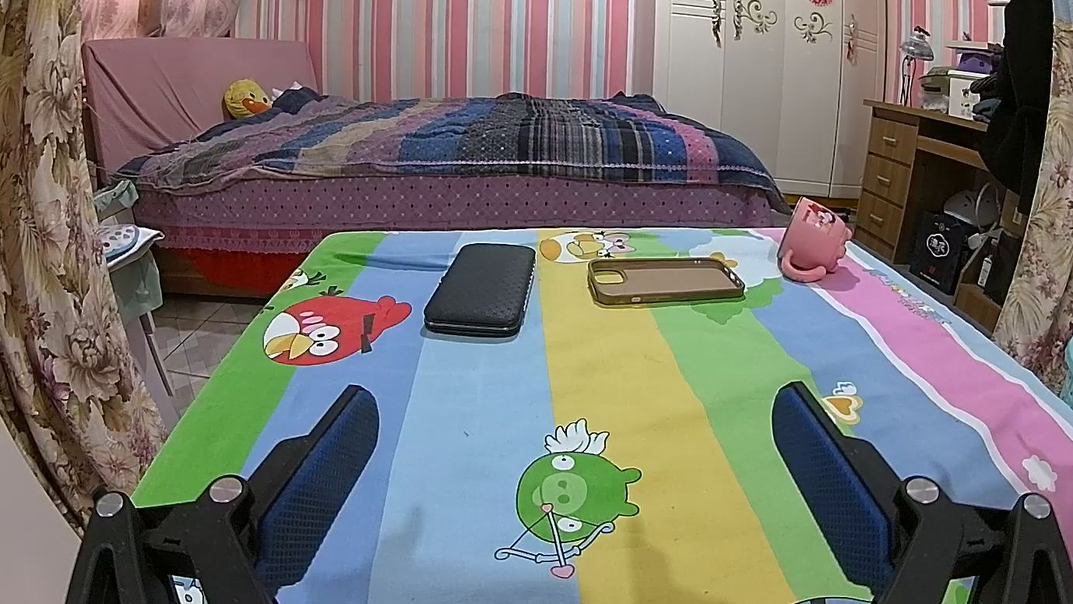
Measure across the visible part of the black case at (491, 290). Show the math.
Real size: about 8.2 cm
Edges: (438, 285), (528, 294)
Size in pixels = sqrt((528 - 438)^2 + (294 - 285)^2) = 90 px
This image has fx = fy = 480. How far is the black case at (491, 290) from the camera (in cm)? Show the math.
Depth = focal length * real size / size in pixels = 480 * 8.2 / 90 = 43.7 cm
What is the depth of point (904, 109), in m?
1.767
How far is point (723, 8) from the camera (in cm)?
234.7
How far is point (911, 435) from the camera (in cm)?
25.2
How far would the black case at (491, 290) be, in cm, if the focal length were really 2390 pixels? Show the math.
Depth = focal length * real size / size in pixels = 2390 * 8.2 / 90 = 217.8 cm
